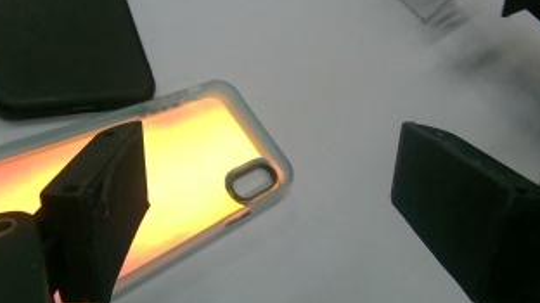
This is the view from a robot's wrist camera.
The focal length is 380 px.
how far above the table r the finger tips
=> The tips are 76 mm up.
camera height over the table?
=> It's 166 mm up.
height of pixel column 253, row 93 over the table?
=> Its height is 0 mm.
